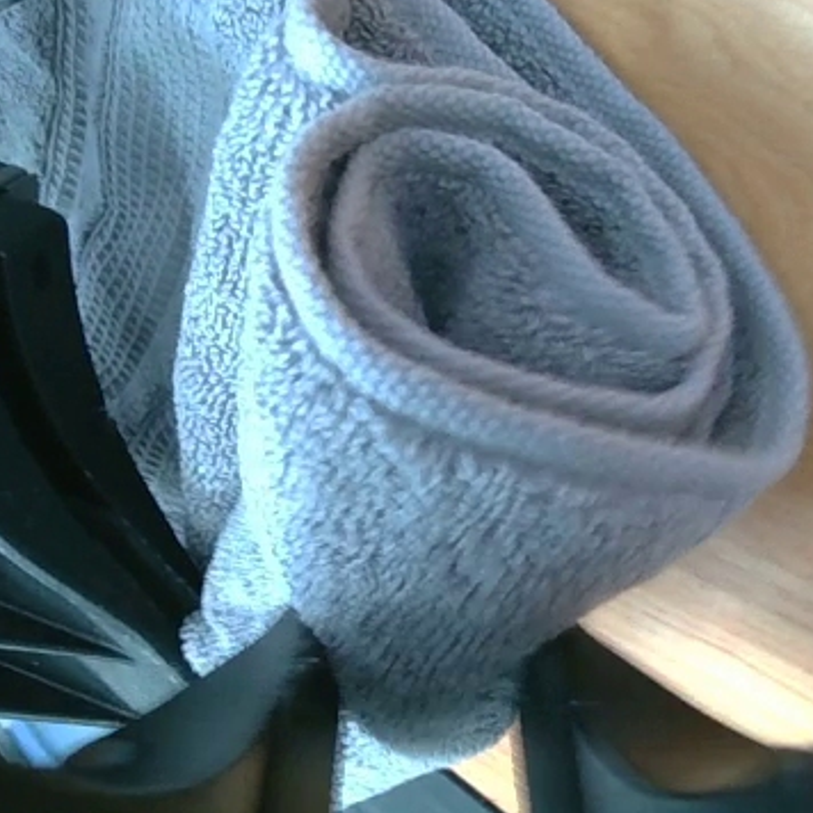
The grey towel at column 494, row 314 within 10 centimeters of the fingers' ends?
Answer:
Yep
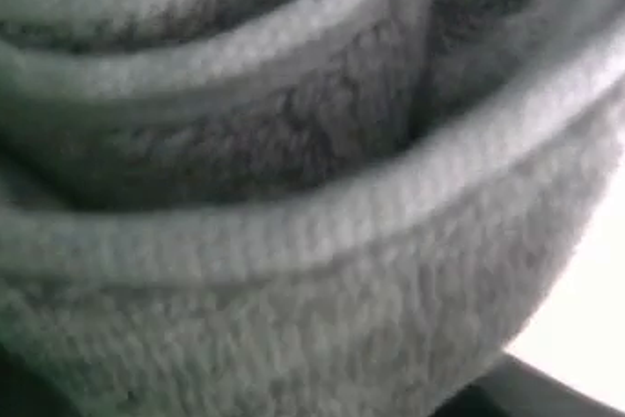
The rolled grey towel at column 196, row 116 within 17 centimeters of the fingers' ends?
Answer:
Yep
